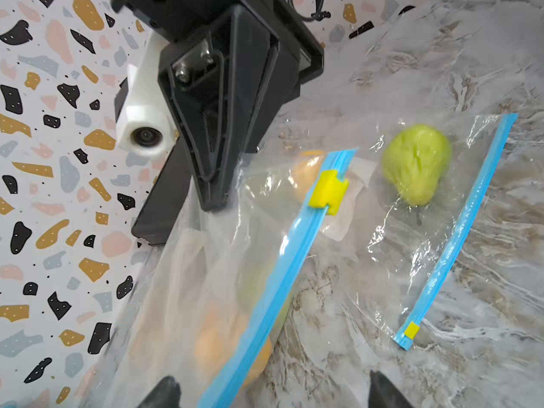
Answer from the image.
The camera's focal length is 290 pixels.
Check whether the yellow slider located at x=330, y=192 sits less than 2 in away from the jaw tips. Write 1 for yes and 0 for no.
0

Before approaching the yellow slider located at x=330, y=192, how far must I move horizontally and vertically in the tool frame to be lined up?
right 0.8 in / up 1.9 in

